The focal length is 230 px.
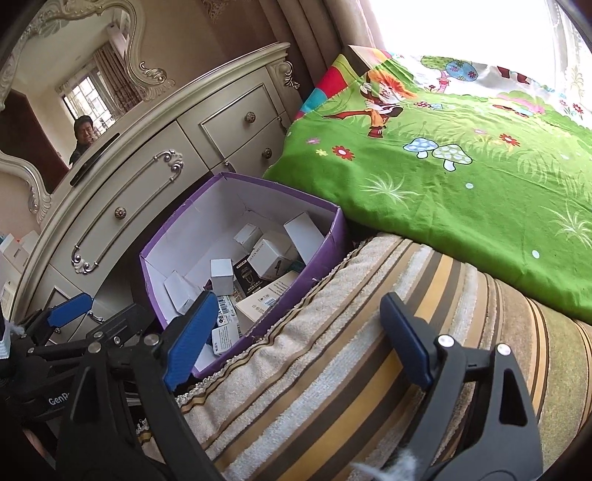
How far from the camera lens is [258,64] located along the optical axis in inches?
17.84

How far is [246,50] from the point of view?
67.4 cm

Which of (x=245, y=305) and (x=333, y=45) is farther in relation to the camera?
(x=333, y=45)

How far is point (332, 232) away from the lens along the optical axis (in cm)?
22.7

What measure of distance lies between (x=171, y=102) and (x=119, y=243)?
327mm

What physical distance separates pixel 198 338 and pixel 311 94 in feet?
1.435

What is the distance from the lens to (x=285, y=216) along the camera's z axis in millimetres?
382

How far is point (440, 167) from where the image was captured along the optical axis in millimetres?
237

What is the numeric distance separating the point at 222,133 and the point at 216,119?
0.119 feet

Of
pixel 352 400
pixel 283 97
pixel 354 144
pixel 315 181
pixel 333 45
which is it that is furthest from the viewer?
pixel 283 97

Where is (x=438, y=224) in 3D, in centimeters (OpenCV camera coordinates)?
(13.2, -0.5, 18.8)

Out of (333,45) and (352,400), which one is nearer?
(352,400)

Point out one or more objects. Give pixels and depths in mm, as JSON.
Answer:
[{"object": "green cartoon-print blanket", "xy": [463, 178], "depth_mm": 216}, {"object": "striped cushion", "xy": [333, 370], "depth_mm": 97}]

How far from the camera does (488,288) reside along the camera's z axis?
0.112 metres

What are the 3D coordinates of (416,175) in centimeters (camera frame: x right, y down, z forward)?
(14.2, -6.6, 24.6)

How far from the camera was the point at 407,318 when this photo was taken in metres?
0.083

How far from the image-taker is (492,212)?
0.574ft

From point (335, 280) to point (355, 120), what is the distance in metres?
0.312
